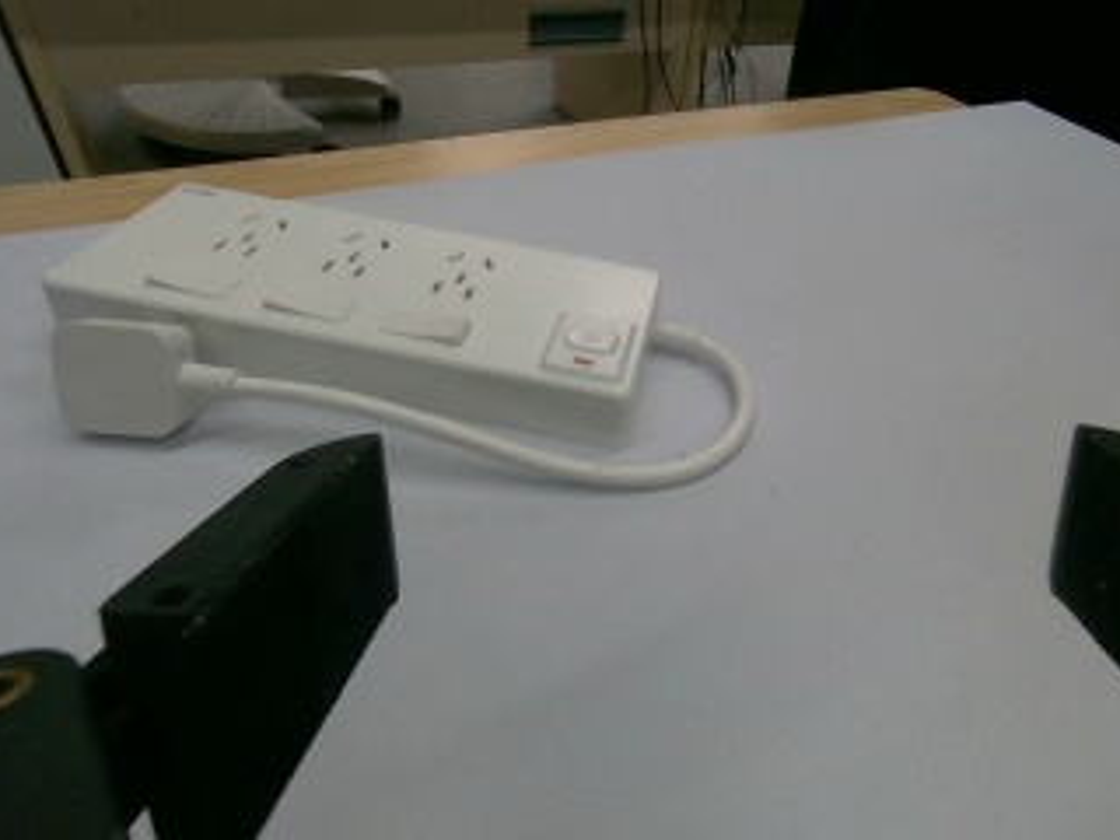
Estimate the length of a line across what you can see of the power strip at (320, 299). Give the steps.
True span ≈ 21.4 cm
Opposite edges: (76, 252), (643, 361)
Apparent span = sqrt((643 - 76)^2 + (361 - 252)^2) = 577 px
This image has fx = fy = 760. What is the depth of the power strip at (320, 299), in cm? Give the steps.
Distance from the camera = focal length * true span / apparent span = 760 * 21.4 / 577 = 28.2 cm
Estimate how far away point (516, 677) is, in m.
0.204
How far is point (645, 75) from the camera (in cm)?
168.9
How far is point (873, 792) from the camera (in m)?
0.192
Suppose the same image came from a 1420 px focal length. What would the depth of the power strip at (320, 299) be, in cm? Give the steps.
Distance from the camera = focal length * true span / apparent span = 1420 * 21.4 / 577 = 52.7 cm
